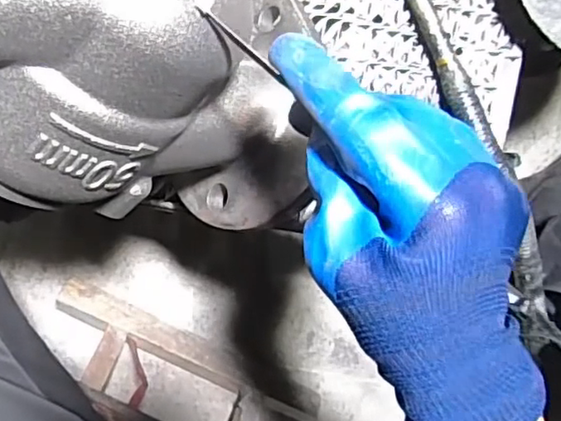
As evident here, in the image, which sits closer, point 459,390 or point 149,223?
point 459,390

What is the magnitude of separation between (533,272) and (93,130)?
39.6cm

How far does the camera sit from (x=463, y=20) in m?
0.468

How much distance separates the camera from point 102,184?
0.933 ft

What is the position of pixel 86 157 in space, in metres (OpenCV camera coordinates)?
(-0.090, -0.025, 0.265)

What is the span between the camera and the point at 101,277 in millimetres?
661

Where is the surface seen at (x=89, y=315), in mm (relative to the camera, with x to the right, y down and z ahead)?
(-209, 112, 641)

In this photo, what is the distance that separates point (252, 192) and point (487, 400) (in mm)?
180

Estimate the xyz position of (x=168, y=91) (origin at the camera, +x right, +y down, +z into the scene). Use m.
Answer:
(-0.050, -0.053, 0.254)

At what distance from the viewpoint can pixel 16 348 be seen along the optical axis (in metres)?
0.344

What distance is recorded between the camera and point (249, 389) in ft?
2.237

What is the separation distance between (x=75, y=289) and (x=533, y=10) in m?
0.516

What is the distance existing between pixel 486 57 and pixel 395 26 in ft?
0.257

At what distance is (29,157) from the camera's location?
257mm

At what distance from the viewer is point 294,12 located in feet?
1.212

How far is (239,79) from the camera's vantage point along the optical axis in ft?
1.094

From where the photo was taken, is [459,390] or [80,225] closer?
[459,390]

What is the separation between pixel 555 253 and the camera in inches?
22.01

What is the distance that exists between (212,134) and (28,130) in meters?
0.106

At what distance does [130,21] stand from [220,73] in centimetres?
5.5
